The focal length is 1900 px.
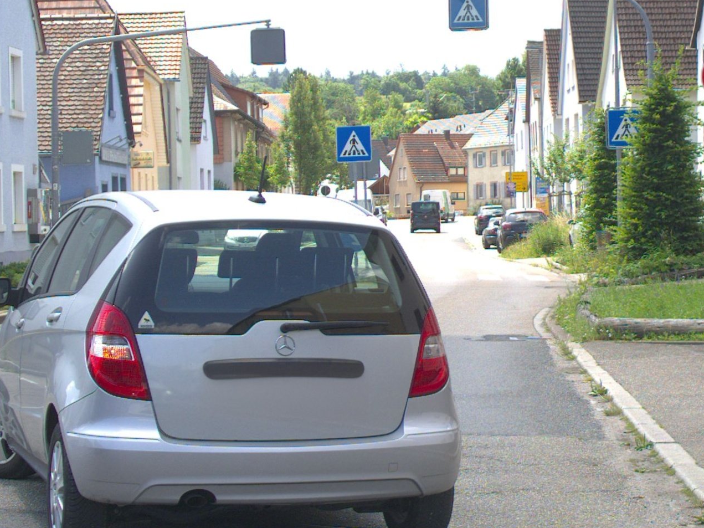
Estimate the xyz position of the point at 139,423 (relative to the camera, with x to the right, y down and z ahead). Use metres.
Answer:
(-0.86, 0.64, 7.68)

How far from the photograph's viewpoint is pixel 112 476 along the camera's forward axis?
300 inches

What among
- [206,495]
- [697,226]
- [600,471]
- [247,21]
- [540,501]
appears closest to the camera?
[206,495]

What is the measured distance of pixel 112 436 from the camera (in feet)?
25.1

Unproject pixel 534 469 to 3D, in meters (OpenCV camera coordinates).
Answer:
(1.06, 1.19, 11.05)

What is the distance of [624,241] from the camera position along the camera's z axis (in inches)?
1757

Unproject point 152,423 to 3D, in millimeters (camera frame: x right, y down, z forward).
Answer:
(-803, 635, 7682)

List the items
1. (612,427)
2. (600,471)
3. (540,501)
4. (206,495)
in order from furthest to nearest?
(612,427)
(600,471)
(540,501)
(206,495)

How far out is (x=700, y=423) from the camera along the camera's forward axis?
13.1m

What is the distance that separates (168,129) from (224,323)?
5681cm

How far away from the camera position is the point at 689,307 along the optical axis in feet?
72.6

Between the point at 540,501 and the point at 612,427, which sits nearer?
the point at 540,501

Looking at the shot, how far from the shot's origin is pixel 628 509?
9811 millimetres

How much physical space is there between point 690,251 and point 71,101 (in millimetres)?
15922

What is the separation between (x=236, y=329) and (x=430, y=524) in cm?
128

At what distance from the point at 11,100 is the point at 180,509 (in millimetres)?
33931

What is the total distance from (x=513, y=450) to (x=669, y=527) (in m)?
2.83

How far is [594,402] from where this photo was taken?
15045 mm

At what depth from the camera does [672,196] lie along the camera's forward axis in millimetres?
35732

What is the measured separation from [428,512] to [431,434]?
1.61 feet

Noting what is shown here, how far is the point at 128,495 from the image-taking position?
7.63 metres

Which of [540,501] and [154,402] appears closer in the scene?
[154,402]

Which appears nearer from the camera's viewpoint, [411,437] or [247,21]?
[411,437]
